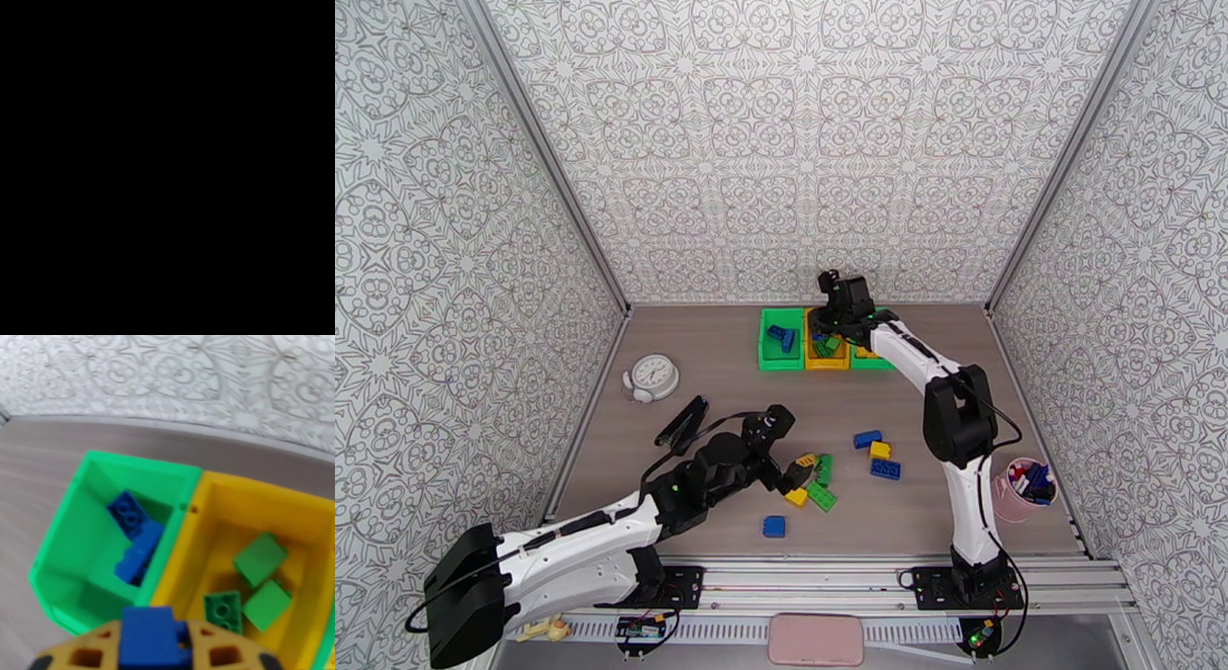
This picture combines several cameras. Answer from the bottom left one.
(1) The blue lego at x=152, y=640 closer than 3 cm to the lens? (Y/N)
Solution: N
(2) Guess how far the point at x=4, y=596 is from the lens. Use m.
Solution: 0.294 m
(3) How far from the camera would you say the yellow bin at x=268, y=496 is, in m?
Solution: 0.175 m
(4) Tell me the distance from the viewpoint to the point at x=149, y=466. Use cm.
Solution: 21.2 cm
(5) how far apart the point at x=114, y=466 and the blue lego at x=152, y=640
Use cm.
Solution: 18.5 cm
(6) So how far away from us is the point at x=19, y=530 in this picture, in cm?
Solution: 33.4 cm
